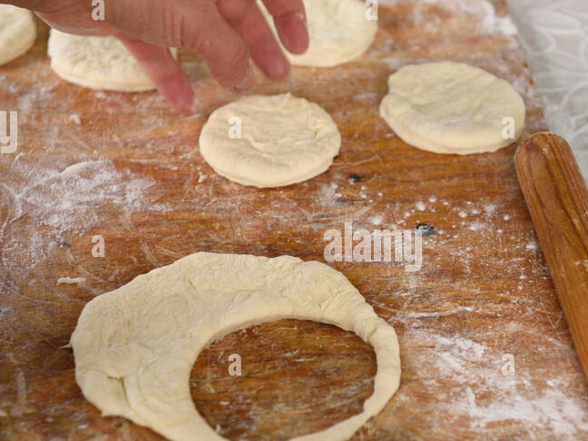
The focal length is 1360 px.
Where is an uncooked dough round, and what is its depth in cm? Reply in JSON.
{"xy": [201, 312], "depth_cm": 76.3}
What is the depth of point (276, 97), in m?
0.88
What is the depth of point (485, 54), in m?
0.92
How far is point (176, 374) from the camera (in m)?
0.74
